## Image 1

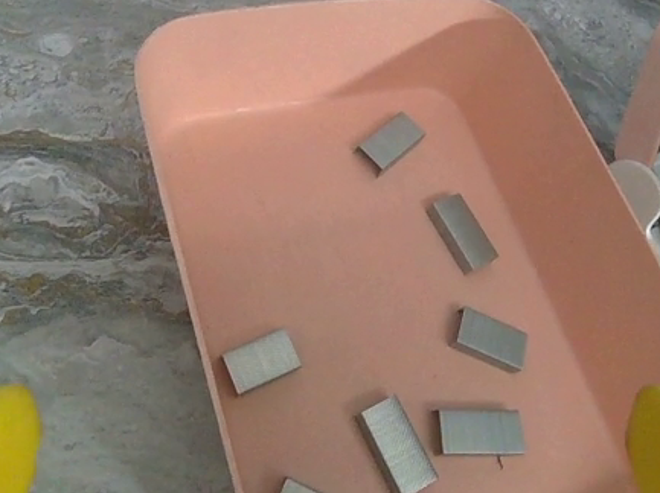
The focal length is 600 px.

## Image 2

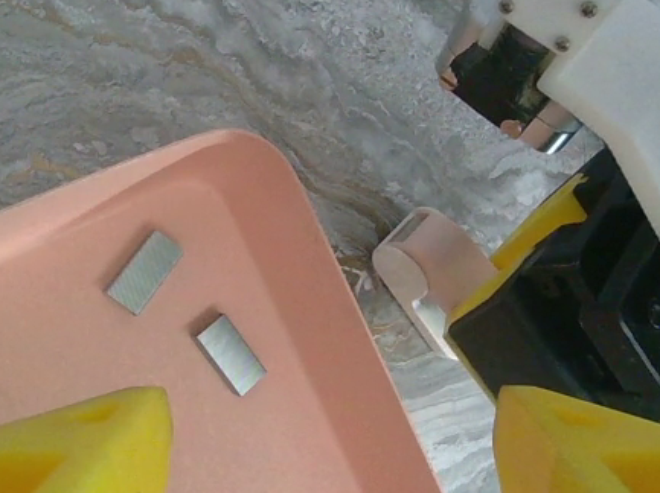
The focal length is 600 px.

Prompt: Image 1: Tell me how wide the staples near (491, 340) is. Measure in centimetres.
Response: 1.3 centimetres

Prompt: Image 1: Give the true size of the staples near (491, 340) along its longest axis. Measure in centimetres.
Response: 2.3 centimetres

